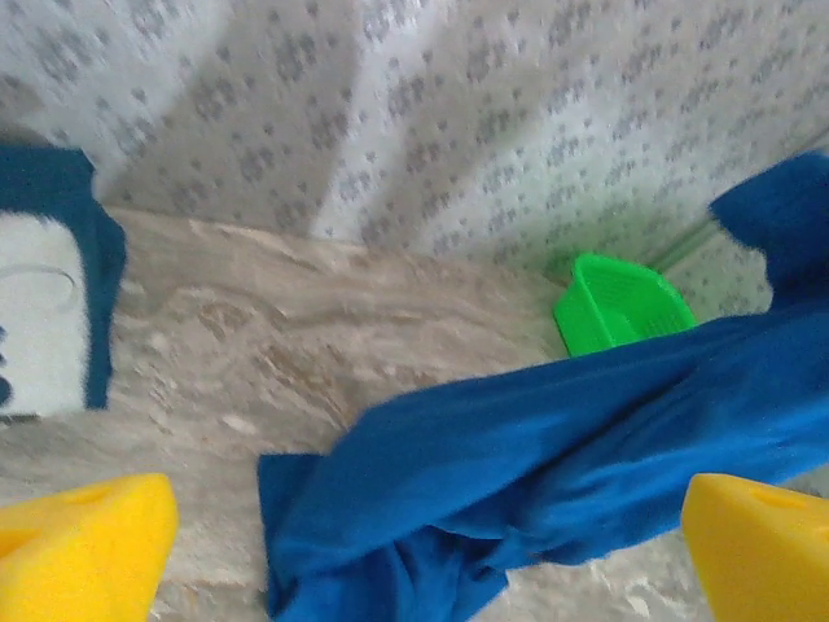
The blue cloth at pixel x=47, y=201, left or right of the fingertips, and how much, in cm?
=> 26.9 centimetres left
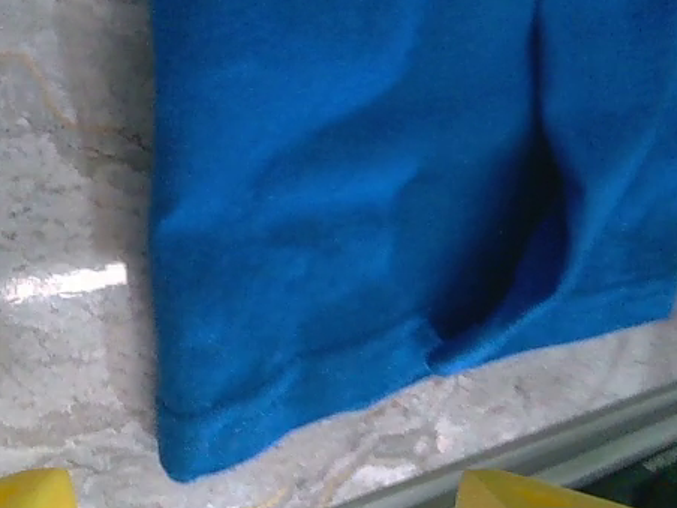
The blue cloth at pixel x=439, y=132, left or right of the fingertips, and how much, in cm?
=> 4.0 centimetres right
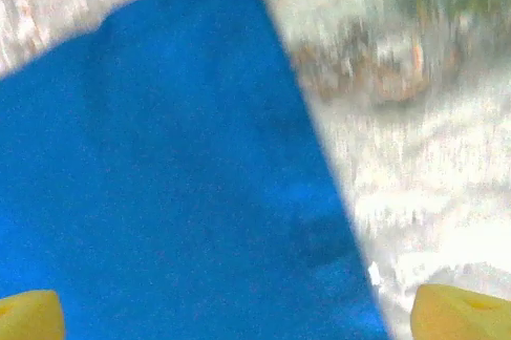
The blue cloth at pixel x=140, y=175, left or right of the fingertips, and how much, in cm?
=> 4.0 centimetres left
